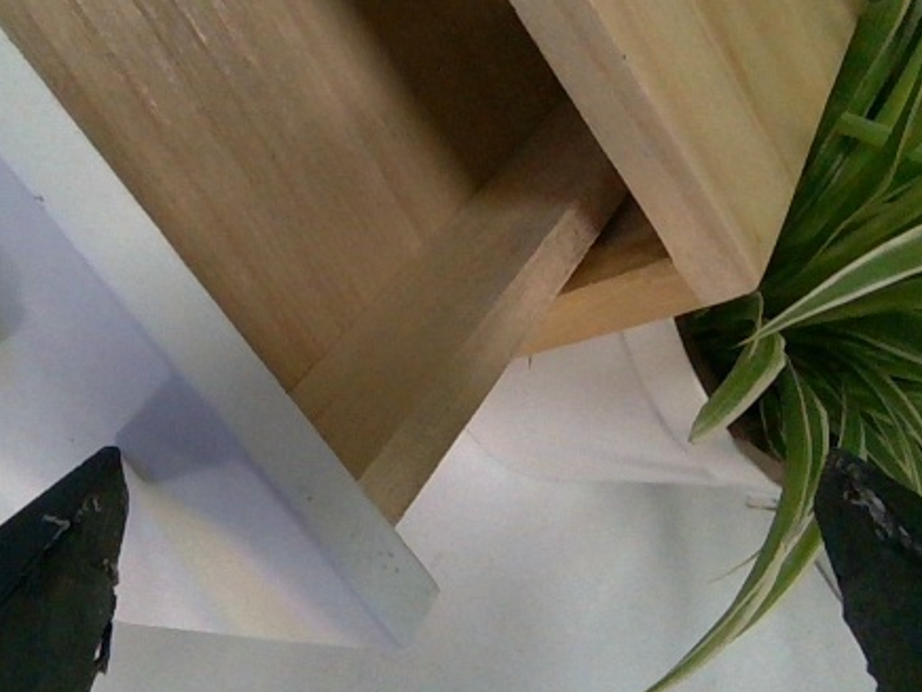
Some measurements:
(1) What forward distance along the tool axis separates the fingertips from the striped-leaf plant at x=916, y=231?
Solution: Roughly 71 mm.
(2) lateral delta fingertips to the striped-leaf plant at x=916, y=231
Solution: Maybe 95 mm right.
